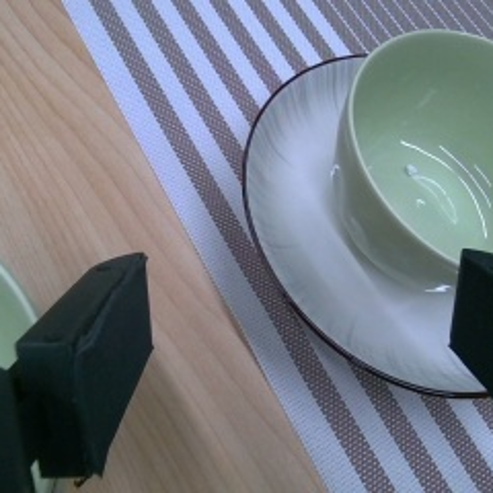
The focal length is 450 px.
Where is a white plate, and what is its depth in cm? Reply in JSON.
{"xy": [381, 321], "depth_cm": 21.0}
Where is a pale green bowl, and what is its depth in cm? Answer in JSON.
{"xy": [477, 169], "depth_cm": 23.7}
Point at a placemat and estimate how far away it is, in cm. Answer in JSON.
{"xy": [196, 58], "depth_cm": 25.7}
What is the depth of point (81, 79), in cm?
23.4
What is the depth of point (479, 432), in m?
0.210
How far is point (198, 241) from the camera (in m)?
0.214
